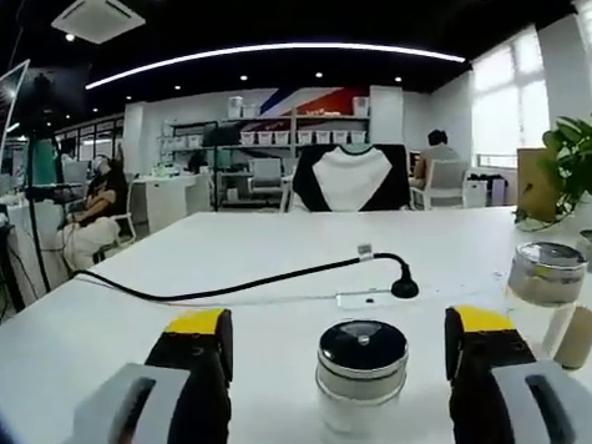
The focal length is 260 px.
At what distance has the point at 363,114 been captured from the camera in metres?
4.470

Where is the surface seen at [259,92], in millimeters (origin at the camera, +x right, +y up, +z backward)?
(-810, 2555, -4794)

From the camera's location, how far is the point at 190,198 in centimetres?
342.5

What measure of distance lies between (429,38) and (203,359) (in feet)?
13.958

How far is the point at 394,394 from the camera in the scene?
104 millimetres

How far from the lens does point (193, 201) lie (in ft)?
11.612

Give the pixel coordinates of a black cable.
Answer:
(246, 283)

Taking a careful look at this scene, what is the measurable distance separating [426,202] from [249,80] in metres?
4.248

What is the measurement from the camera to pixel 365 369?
0.096 m

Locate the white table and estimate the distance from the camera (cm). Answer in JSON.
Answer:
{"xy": [246, 323], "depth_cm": 27.6}

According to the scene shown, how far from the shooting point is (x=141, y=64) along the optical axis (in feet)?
11.337

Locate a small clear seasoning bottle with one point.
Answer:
(362, 388)

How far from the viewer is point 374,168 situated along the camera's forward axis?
3.160ft

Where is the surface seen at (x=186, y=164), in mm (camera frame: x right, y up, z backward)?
(-2310, 1127, -5001)

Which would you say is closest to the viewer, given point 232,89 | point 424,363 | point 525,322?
point 525,322

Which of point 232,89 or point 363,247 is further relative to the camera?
point 232,89

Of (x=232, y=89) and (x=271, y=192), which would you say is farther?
(x=232, y=89)

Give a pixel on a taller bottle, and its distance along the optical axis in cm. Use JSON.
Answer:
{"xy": [544, 296], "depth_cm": 9.0}

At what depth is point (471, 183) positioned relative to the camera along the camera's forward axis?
2392mm

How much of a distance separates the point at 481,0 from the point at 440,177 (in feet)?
7.538

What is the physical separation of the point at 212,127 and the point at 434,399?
3774mm
